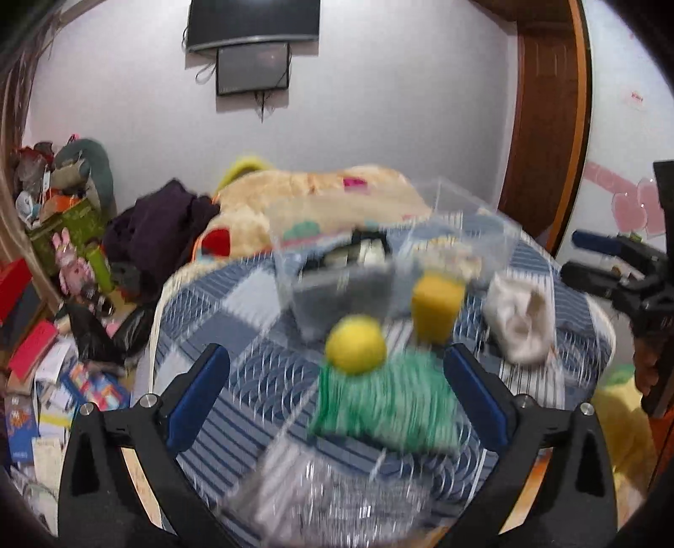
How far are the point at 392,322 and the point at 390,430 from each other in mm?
115

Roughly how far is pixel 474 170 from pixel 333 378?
89.87 inches

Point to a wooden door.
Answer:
[544,106]

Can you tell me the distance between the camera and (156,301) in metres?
0.55

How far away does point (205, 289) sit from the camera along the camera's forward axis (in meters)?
0.29

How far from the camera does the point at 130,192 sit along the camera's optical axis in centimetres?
115.9

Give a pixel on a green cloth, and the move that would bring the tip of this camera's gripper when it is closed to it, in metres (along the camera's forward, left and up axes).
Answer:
[392, 401], offset (0.026, -0.037, -0.052)

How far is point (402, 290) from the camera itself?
228 millimetres

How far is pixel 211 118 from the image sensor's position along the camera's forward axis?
113.5cm

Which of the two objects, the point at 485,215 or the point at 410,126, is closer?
the point at 485,215

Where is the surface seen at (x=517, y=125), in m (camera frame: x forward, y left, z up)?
(1.580, -1.581, 1.287)

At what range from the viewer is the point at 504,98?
1.53 m

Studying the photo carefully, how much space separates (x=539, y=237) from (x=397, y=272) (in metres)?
1.88

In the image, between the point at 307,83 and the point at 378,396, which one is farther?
the point at 307,83

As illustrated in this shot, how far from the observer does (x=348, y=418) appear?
6.06 inches

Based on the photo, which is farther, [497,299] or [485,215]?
[485,215]

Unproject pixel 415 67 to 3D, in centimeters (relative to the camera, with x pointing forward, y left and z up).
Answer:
(126.3, -52.4, 137.0)

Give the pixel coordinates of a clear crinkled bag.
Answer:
(329,502)

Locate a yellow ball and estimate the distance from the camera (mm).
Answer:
(356, 344), 179 mm

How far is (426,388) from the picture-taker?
0.16 metres

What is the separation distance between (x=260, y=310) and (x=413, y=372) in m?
0.17

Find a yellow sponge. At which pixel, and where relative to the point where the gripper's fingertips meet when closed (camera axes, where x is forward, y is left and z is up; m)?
(436, 302), offset (0.052, -0.074, 0.013)
